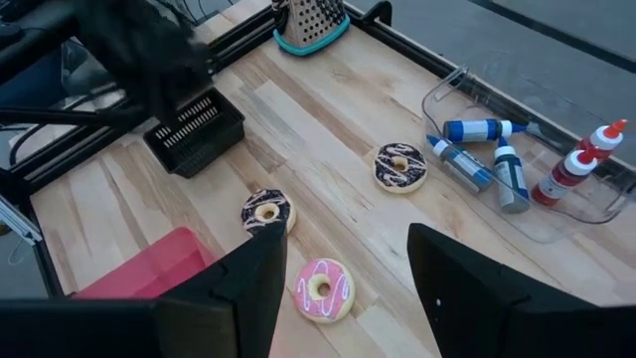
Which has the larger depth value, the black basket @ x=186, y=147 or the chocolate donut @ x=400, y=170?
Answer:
The black basket
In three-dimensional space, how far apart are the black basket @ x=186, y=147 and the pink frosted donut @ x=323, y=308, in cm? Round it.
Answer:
37 centimetres
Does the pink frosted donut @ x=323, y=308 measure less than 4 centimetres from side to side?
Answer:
No
